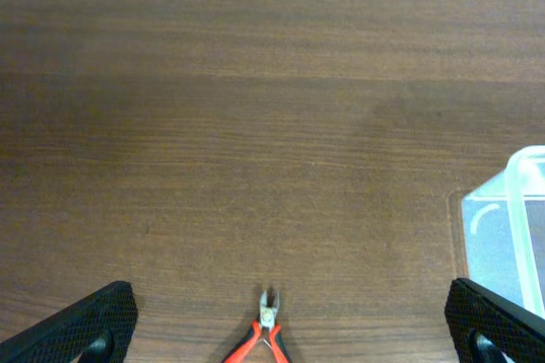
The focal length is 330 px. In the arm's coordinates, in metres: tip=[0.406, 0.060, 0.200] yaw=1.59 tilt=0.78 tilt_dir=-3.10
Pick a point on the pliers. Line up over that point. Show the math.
Pliers: at (266, 320)
Going straight down, the gripper lands at: (297, 294)
Error right in the image ≈ -0.026 m
Error up in the image ≈ -0.021 m
Image right, in the arm's axes = (cos(yaw), sin(yaw)) = (cos(1.59), sin(1.59)) = (-0.019, 1.000)
Image up, in the arm's axes = (-sin(yaw), cos(yaw)) = (-1.000, -0.019)
Move = error right · image right + error up · image up = -0.026 · (-0.019, 1.000) + (-0.021) · (-1.000, -0.019) = (0.021, -0.026) m
Target = tip + move = (0.406, 0.060) + (0.021, -0.026) = (0.427, 0.034) m
Length of the move = √(0.021² + (-0.026)²) = 0.033 m
Already lined up (within 0.02 m)? 0.033 ≥ 0.02, so no
